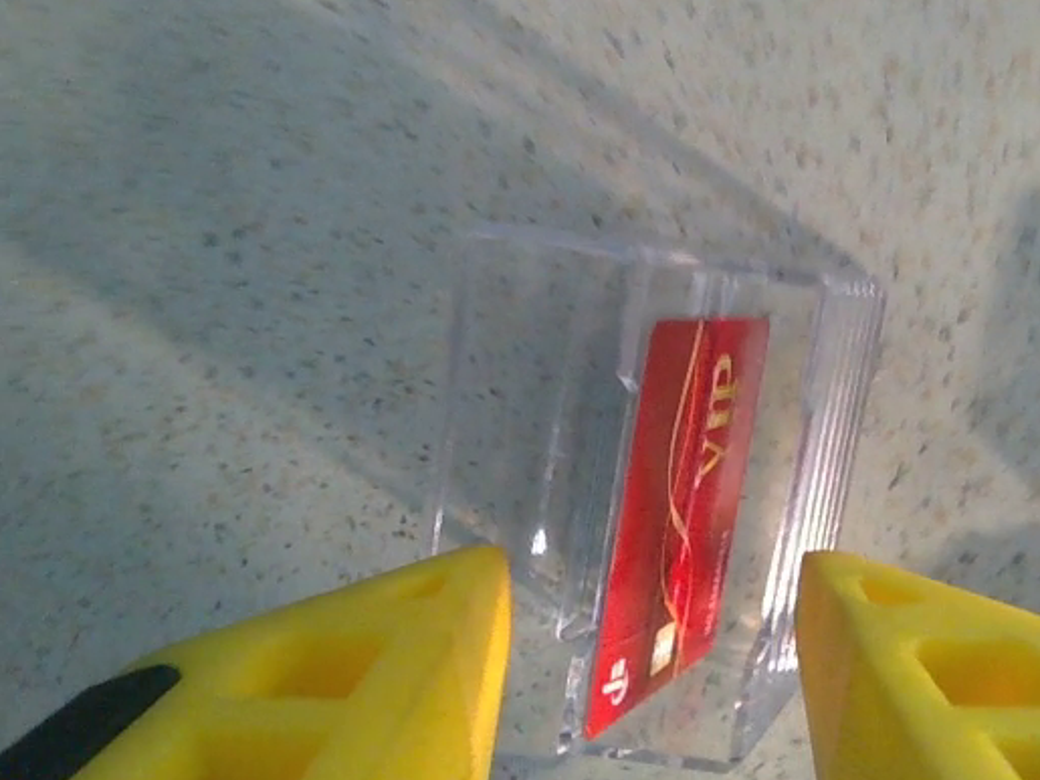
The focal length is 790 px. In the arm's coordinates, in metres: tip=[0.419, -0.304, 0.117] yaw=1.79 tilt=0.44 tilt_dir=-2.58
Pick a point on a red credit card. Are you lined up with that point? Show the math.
Red credit card: pixel (705, 364)
Going straight down, the gripper lands at: (710, 439)
Gap right in the image ≈ -0.001 m
Gap up in the image ≈ 0.017 m
Image right, in the arm's axes = (cos(yaw), sin(yaw)) = (cos(1.79), sin(1.79)) = (-0.217, 0.976)
Image up, in the arm's axes = (-sin(yaw), cos(yaw)) = (-0.976, -0.217)
Move = gap right × image right + gap up × image up = -0.001 × (-0.217, 0.976) + 0.017 × (-0.976, -0.217) = (-0.016, -0.005) m
New position = tip + move = (0.419, -0.304) + (-0.016, -0.005) = (0.403, -0.309) m
Distance to move = √((-0.016)² + (-0.005)²) = 0.017 m
Lined up (within 0.02 m)? 0.017 < 0.02, so yes
